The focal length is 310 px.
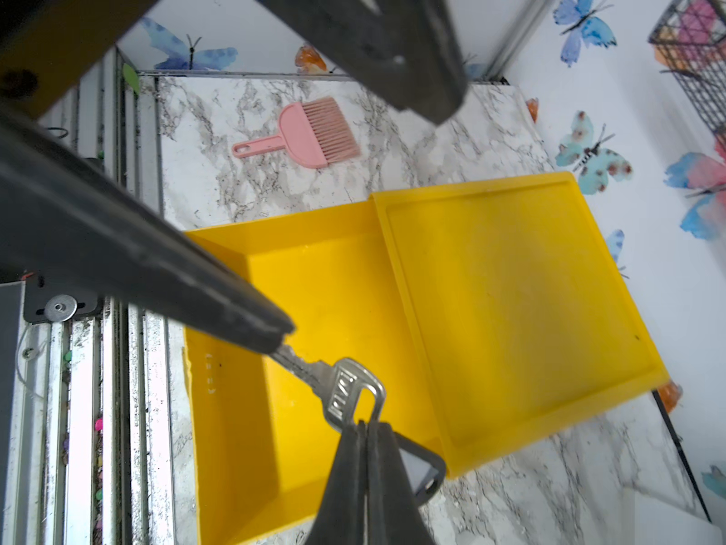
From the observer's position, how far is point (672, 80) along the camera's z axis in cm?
43.7

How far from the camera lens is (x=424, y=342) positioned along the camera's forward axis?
0.674 ft

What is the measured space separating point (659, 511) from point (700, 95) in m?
0.537

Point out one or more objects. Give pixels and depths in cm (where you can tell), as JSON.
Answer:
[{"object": "pink brush", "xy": [307, 132], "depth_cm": 49.9}, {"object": "black tag", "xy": [423, 467]}, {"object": "silver key", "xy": [347, 394], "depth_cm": 11.0}]

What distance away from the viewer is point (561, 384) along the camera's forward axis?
8.69 inches

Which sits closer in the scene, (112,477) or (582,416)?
(582,416)

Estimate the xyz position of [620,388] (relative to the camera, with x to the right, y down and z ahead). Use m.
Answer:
(0.192, 0.081, 0.230)

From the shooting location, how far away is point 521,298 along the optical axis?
0.770 feet

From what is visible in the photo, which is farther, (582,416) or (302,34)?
(582,416)

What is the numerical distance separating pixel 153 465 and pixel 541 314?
0.418m

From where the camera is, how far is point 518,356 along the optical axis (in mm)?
219

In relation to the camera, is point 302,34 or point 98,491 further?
point 98,491

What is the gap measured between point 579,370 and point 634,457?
0.399 m

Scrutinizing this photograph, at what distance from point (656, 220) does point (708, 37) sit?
225 mm

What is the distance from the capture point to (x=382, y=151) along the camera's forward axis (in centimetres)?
53.1

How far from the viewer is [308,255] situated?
28.5 cm

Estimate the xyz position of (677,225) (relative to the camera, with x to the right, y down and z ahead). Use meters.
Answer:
(0.470, -0.065, 0.462)

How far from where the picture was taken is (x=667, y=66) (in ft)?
1.444
